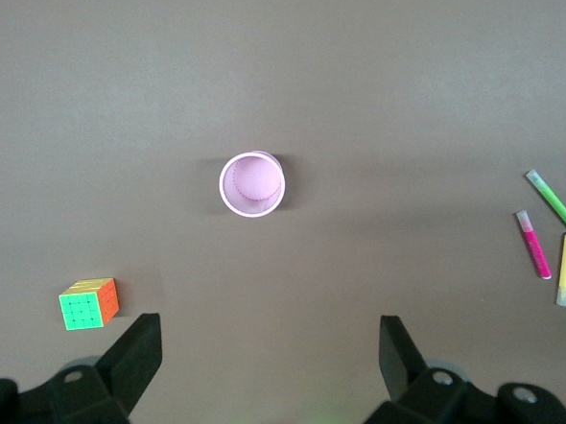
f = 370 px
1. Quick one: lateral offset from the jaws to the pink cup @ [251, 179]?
5.8 cm left.
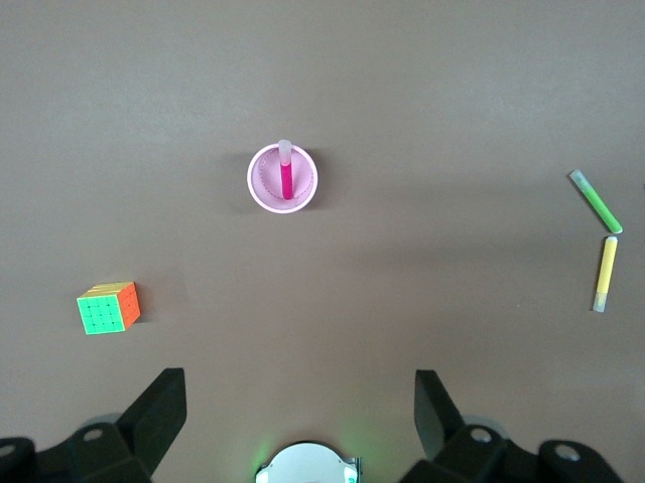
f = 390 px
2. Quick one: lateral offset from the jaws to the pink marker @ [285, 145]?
3.9 cm left.
